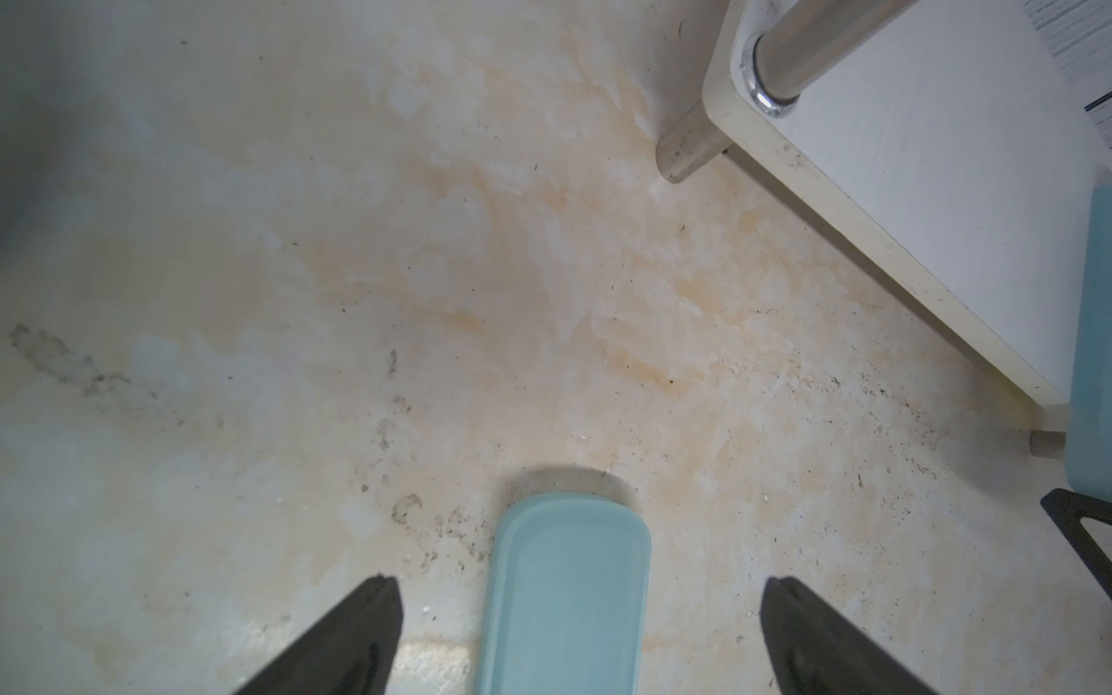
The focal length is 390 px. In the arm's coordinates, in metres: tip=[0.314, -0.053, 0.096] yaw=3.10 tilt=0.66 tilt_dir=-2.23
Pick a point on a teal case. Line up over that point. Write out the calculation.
Teal case: at (573, 546)
Spot straight below the gripper: (491, 501)
Error right in the picture ≈ 0.033 m
Error up in the picture ≈ -0.018 m
Picture right, in the arm's axes = (cos(yaw), sin(yaw)) = (cos(3.10), sin(3.10)) = (-0.999, 0.042)
Picture up, in the arm's axes = (-sin(yaw), cos(yaw)) = (-0.042, -0.999)
Move = error right · picture right + error up · picture up = 0.033 · (-0.999, 0.042) + (-0.018) · (-0.042, -0.999) = (-0.032, 0.019) m
Target = tip + move = (0.314, -0.053) + (-0.032, 0.019) = (0.282, -0.034) m
Distance to move = √((-0.032)² + 0.019²) = 0.037 m
Already lined up (within 0.02 m)? 0.037 ≥ 0.02, so no
